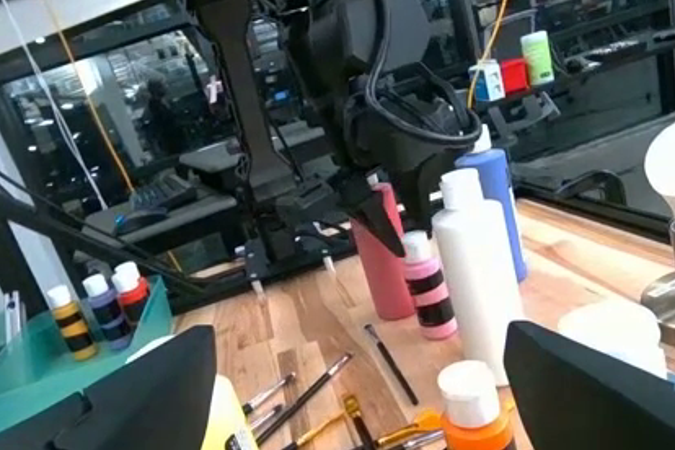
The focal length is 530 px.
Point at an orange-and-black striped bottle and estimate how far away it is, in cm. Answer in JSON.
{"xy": [478, 423], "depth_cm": 24.8}
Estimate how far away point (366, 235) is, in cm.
52.9
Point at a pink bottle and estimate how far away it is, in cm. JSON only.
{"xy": [392, 297], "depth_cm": 54.4}
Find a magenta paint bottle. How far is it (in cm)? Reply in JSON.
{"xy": [424, 274], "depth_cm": 47.0}
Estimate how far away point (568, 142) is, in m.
3.595
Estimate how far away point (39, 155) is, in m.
3.388
